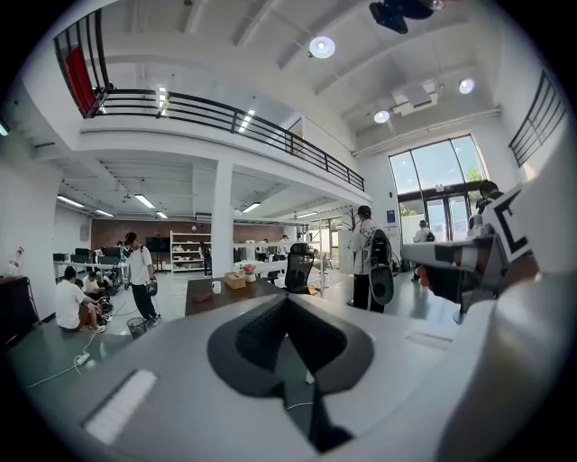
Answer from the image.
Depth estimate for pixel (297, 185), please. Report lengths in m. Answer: Depth: 2.65 m.
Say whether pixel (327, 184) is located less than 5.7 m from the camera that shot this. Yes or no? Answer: yes
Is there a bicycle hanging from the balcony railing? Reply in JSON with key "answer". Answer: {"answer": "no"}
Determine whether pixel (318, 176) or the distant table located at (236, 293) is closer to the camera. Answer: Going with the distant table located at (236, 293).
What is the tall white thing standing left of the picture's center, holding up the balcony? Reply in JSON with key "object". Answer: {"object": "pillar"}
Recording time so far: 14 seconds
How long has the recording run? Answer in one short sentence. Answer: The recording has run for 14 seconds.
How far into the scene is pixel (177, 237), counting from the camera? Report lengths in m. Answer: It's 4.64 m away.
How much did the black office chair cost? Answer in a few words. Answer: Can't tell from the photo.
